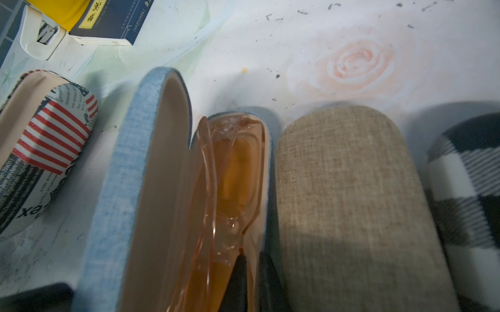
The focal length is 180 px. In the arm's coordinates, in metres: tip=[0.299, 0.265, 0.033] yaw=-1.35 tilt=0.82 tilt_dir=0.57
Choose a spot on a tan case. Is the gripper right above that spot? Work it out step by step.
Tan case: at (351, 202)
Spot straight below the gripper: (253, 258)
Offset right in the picture ≈ 0.050 m
Offset up in the picture ≈ 0.027 m
Picture right, in the arm's axes = (cos(yaw), sin(yaw)) = (cos(-1.35), sin(-1.35)) = (0.219, -0.976)
Picture up, in the arm's axes = (-sin(yaw), cos(yaw)) = (0.976, 0.219)
Move = offset right · picture right + offset up · picture up = 0.050 · (0.219, -0.976) + 0.027 · (0.976, 0.219) = (0.037, -0.043) m
New position = tip + move = (0.299, 0.265) + (0.037, -0.043) = (0.336, 0.222) m
Distance to move = √(0.037² + (-0.043)²) = 0.057 m
Lined up (within 0.02 m)? 0.057 ≥ 0.02, so no
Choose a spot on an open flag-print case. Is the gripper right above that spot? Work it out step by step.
Open flag-print case: at (48, 151)
Spot straight below the gripper: (253, 258)
Offset right in the picture ≈ -0.184 m
Offset up in the picture ≈ 0.071 m
Picture right, in the arm's axes = (cos(yaw), sin(yaw)) = (cos(-1.35), sin(-1.35)) = (0.219, -0.976)
Picture up, in the arm's axes = (-sin(yaw), cos(yaw)) = (0.976, 0.219)
Move = offset right · picture right + offset up · picture up = -0.184 · (0.219, -0.976) + 0.071 · (0.976, 0.219) = (0.029, 0.195) m
New position = tip + move = (0.299, 0.265) + (0.029, 0.195) = (0.328, 0.460) m
Distance to move = √(0.029² + 0.195²) = 0.197 m
Lined up (within 0.02 m)? 0.197 ≥ 0.02, so no
